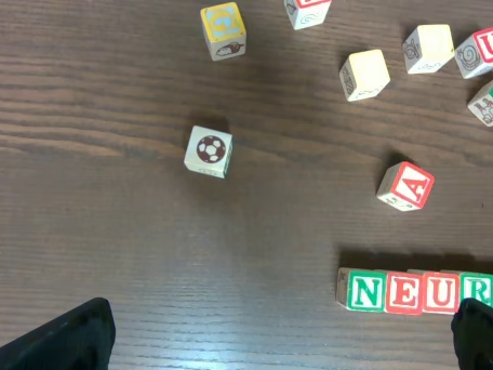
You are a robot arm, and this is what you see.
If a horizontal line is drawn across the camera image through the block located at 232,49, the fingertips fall below it.
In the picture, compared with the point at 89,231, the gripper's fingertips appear lower.
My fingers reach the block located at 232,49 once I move 0.04 m to the left, 0.05 m up and 0.25 m forward.
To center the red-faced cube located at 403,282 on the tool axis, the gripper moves 0.09 m to the right and 0.11 m down.
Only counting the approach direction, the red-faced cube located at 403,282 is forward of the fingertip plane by 0.14 m.
